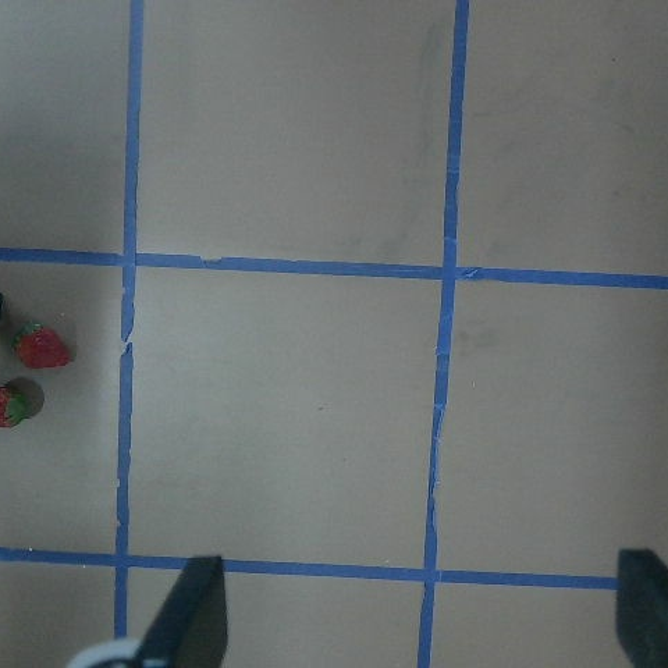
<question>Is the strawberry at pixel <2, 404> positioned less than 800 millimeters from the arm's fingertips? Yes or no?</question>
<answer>yes</answer>
